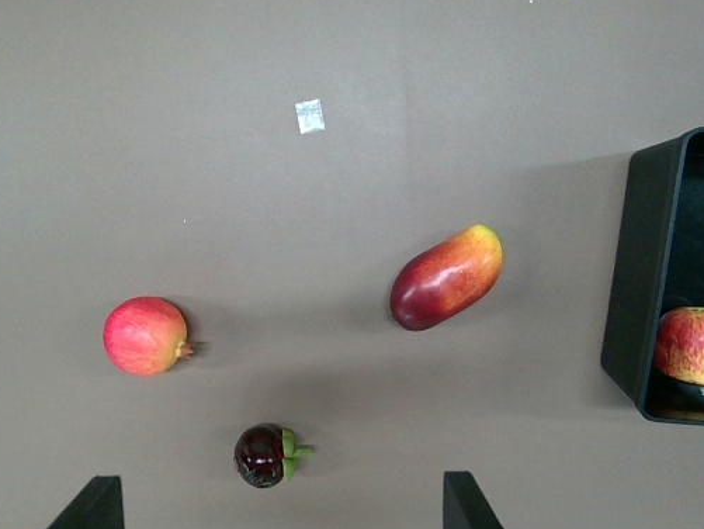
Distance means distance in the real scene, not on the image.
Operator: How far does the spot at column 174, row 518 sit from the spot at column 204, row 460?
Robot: 80 mm.
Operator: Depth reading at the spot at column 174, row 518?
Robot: 589 mm.
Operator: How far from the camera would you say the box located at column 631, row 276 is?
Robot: 506 mm.
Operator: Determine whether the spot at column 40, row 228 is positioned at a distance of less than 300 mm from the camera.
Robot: No.
